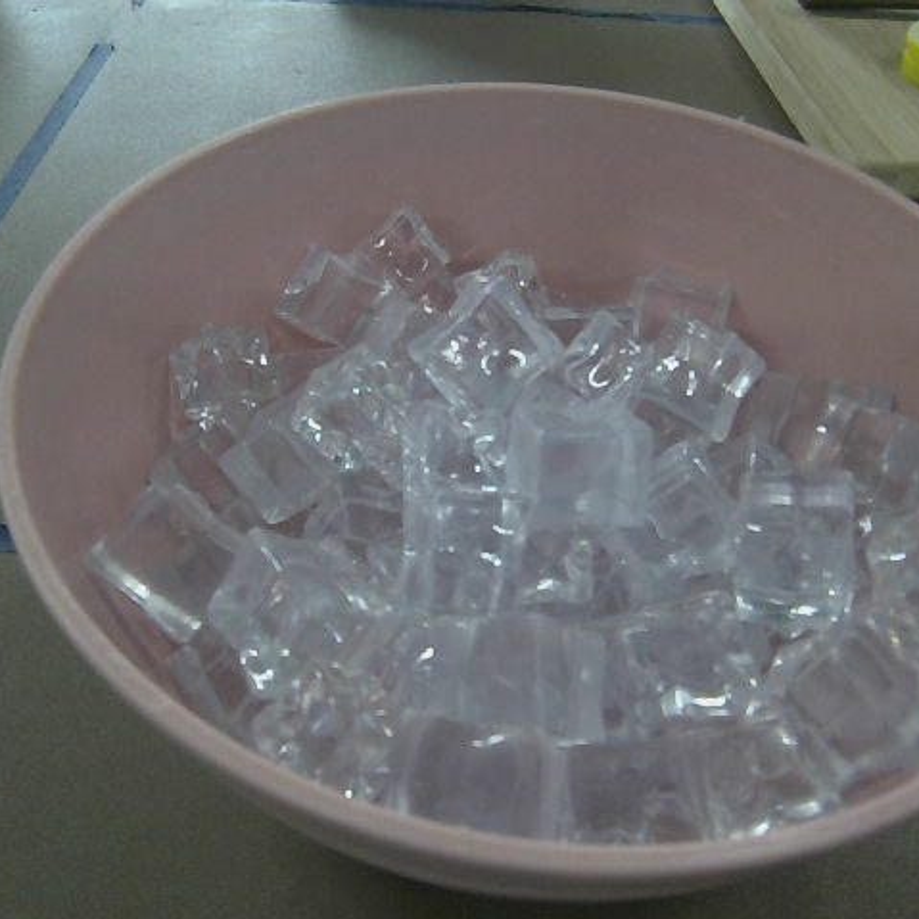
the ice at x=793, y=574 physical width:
0.9 inches
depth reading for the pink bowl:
9.7 inches
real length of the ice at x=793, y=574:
1.3 inches
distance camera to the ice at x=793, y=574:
6.7 inches
